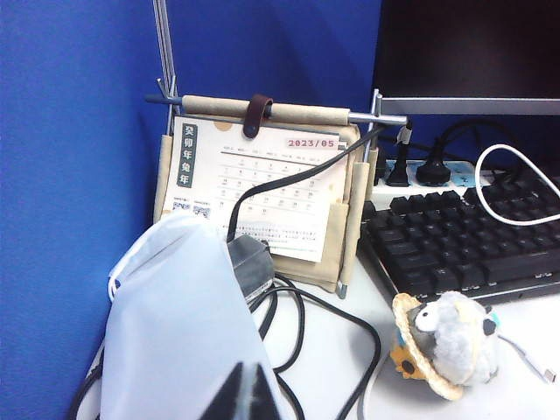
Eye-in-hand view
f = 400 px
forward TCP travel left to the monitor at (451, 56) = 331mm.
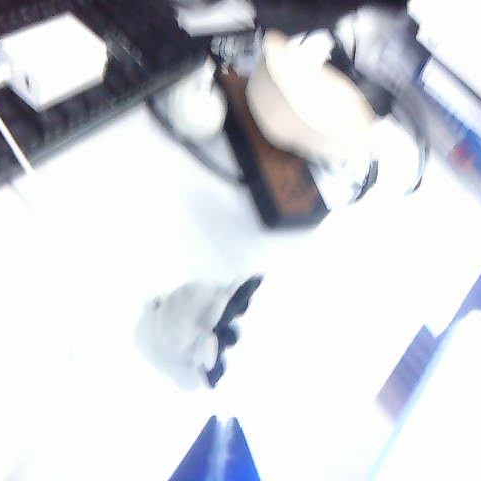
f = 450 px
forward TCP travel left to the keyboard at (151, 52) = 411mm.
